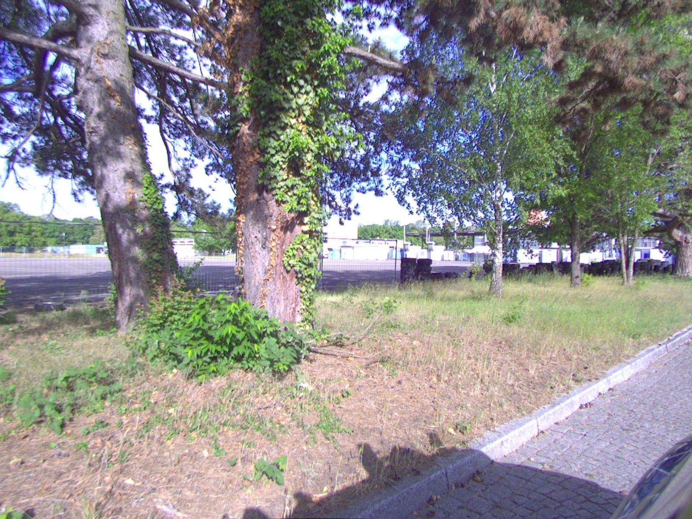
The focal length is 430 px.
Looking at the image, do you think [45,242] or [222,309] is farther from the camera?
[45,242]

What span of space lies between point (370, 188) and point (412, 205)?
1.76m

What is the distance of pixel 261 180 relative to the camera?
14.8ft

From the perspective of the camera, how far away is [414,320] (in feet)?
24.4

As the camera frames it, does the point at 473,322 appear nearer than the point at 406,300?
Yes

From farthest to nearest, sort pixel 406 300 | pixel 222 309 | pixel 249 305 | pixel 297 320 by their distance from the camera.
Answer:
1. pixel 406 300
2. pixel 297 320
3. pixel 222 309
4. pixel 249 305

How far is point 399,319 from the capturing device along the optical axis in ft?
24.1

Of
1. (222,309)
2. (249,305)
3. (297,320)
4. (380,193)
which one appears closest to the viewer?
(249,305)

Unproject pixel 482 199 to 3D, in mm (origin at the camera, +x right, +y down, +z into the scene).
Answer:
(4239, -1814, 13626)

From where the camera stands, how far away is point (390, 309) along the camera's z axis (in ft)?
26.9

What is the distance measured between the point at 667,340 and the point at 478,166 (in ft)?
27.8

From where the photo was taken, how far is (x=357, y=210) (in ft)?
44.0

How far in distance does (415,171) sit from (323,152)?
9146mm

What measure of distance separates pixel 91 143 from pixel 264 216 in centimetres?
297

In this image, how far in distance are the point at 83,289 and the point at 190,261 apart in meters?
3.10

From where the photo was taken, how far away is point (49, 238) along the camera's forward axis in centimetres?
1010

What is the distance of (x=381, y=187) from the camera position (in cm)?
1218

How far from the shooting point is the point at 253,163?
4648 millimetres

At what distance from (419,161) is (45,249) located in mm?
9332

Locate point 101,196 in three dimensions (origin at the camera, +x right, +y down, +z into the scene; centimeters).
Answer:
(-324, -80, 550)

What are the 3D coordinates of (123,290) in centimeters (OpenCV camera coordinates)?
(-293, 39, 548)

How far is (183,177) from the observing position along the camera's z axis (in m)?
10.5

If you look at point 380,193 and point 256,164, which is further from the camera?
point 380,193
